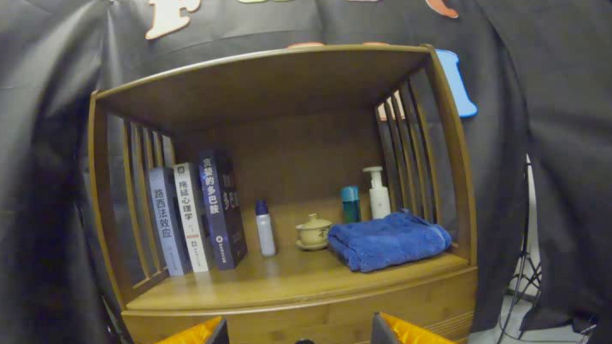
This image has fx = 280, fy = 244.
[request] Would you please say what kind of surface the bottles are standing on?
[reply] They are standing on a wooden shelf with slatted sides.
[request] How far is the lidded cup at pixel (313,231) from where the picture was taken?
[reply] 25.1 inches
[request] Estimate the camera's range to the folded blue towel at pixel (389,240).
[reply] 17.9 inches
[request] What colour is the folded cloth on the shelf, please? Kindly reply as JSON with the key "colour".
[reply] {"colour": "blue"}
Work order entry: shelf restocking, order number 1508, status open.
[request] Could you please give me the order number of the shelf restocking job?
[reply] The order number is 1508.
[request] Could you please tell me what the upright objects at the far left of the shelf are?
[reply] They are three books standing upright.
